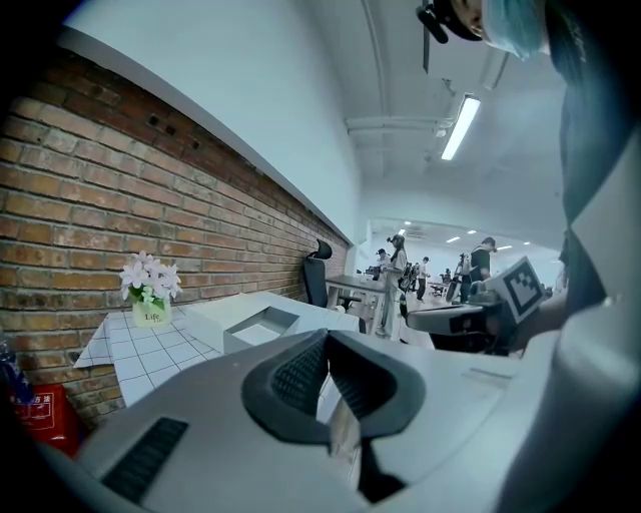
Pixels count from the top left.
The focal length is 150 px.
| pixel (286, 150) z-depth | 0.74 meters |
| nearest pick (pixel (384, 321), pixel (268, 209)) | pixel (268, 209) |
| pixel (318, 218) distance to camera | 1.64 meters |
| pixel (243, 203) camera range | 0.71 meters |
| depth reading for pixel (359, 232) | 3.35 meters |
